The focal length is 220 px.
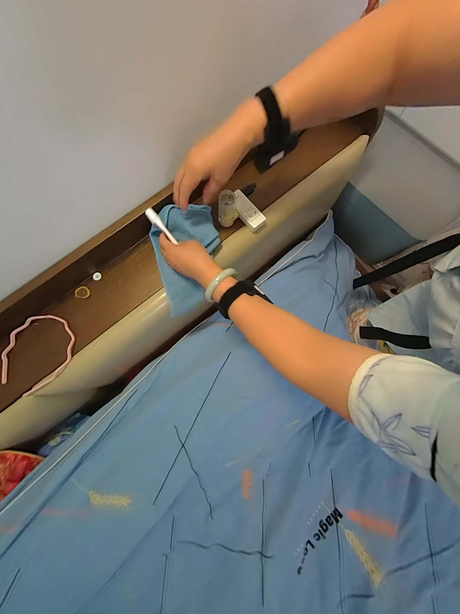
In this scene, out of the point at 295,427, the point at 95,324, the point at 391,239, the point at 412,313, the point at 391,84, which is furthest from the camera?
the point at 391,239

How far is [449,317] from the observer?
0.802 feet

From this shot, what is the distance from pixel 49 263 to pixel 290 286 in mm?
554

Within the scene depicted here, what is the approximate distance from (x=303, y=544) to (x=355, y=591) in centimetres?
18.4

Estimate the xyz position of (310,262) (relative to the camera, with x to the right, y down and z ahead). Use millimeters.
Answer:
(248, -137, 666)

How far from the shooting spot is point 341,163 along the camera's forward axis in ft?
1.71

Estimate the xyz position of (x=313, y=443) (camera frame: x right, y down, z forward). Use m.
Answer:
(0.249, 0.406, 0.648)

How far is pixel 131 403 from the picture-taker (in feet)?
1.73

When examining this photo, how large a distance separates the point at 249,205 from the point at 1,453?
0.70 metres

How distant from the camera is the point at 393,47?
0.780 ft

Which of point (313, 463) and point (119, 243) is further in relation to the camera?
point (313, 463)

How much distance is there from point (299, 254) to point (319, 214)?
0.18 meters

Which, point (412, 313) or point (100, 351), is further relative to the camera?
point (412, 313)

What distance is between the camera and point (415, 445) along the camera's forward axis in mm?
173

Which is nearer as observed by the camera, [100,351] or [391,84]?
[391,84]

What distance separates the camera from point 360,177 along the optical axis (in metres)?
0.76

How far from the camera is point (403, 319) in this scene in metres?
0.51

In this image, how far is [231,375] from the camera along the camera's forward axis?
1.768 feet

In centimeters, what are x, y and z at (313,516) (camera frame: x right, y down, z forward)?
(22.6, 56.9, 58.9)

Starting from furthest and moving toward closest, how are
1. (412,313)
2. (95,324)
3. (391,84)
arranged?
(412,313) > (95,324) > (391,84)

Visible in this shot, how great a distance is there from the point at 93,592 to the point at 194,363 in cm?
54.0

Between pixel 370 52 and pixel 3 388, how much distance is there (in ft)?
2.44

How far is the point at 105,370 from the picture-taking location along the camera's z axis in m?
0.50
